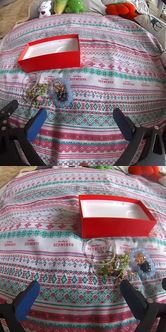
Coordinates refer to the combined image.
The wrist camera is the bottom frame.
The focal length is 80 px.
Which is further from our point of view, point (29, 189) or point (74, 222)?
point (29, 189)

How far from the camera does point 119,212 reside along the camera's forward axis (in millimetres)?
202

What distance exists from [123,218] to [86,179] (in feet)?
1.054

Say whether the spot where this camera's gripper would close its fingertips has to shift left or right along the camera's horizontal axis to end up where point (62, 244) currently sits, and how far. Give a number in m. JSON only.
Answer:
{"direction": "left", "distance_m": 0.038}

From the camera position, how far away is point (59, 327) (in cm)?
10.6

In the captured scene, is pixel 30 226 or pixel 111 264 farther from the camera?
pixel 30 226

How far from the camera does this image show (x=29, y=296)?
7.4 centimetres

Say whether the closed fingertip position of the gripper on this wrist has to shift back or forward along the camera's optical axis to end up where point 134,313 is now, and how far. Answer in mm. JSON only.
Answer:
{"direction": "back", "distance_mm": 67}

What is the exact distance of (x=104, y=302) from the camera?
13.1 centimetres

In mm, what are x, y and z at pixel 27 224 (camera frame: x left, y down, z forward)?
(136, -63, 197)

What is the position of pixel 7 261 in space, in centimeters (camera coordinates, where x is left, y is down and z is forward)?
(17.3, 2.7, 16.1)

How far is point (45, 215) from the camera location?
215 millimetres

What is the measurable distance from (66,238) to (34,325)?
183 mm

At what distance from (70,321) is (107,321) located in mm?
58

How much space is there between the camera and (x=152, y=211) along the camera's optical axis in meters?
0.264

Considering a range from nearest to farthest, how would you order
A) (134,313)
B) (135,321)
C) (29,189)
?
(134,313)
(135,321)
(29,189)

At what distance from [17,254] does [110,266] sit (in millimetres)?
197

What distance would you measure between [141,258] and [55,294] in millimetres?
187

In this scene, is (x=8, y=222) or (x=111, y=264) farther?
(x=8, y=222)

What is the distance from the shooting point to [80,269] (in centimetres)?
16.5

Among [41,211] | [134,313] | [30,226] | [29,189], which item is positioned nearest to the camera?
[134,313]

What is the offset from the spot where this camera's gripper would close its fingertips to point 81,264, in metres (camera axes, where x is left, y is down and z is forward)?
(-0.002, -0.010, 0.041)

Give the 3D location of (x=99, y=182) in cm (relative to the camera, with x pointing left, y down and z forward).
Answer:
(-7.3, -29.5, 33.2)

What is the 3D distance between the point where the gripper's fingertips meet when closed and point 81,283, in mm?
29

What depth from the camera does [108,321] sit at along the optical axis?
111mm

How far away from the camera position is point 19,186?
0.342 meters

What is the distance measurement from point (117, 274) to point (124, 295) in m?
0.074
